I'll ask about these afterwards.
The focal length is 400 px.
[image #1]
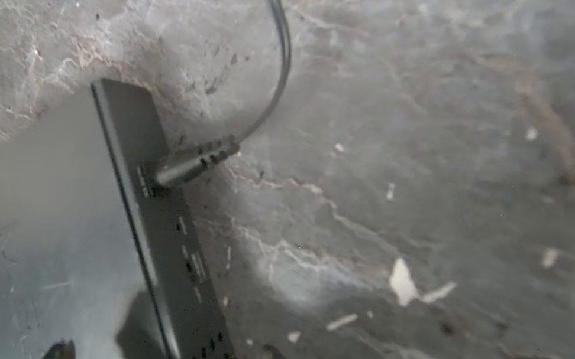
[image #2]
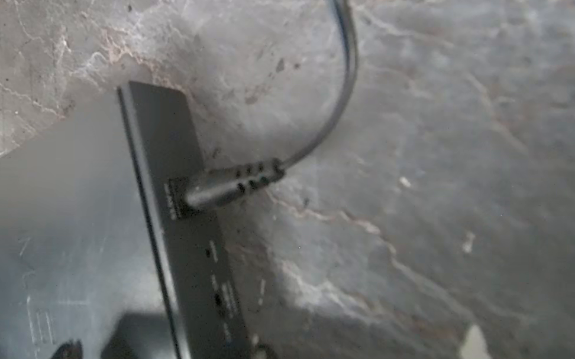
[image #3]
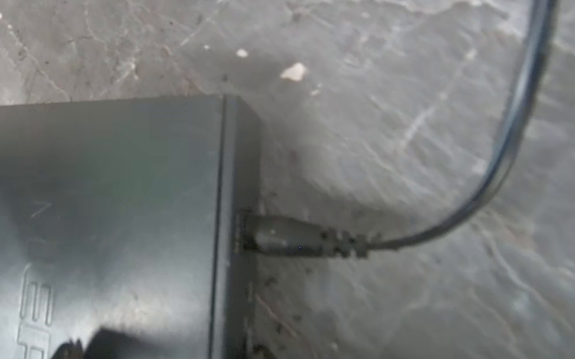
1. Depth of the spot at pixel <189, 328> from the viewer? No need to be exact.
The depth of the spot at pixel <189, 328> is 8 cm.
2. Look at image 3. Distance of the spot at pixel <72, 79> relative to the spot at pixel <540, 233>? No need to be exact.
The real-world distance between the spot at pixel <540, 233> and the spot at pixel <72, 79> is approximately 14 cm.
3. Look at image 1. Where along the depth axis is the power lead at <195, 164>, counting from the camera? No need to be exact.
The depth of the power lead at <195, 164> is 10 cm.
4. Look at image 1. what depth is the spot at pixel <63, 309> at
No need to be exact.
The distance between the lens and the spot at pixel <63, 309> is 10 cm.
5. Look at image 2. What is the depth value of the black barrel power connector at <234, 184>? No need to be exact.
From where the picture was taken, the black barrel power connector at <234, 184> is about 9 cm away.
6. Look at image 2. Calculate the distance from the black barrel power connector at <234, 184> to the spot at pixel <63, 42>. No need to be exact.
The 3D distance between the black barrel power connector at <234, 184> and the spot at pixel <63, 42> comes to 9 cm.
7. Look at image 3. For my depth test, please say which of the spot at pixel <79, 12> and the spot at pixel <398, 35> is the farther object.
Of the pair the spot at pixel <79, 12> and the spot at pixel <398, 35>, the one farther out is the spot at pixel <79, 12>.
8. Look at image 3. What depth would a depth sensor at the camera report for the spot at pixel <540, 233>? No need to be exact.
From the lens, the spot at pixel <540, 233> is about 10 cm away.
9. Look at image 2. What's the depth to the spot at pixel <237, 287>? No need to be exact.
From the look of it, the spot at pixel <237, 287> is 11 cm from the camera.
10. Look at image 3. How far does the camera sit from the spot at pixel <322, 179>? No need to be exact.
In camera coordinates, the spot at pixel <322, 179> has a depth of 11 cm.
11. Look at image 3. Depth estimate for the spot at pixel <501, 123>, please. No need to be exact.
The camera's distance to the spot at pixel <501, 123> comes out to 10 cm.
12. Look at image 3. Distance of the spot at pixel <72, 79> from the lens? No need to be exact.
From the look of it, the spot at pixel <72, 79> is 13 cm from the camera.
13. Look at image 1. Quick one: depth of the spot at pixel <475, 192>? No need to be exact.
The camera is separated from the spot at pixel <475, 192> by 10 cm.
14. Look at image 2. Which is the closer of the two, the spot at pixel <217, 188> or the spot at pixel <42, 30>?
Between the spot at pixel <217, 188> and the spot at pixel <42, 30>, the one closer to the camera is the spot at pixel <217, 188>.
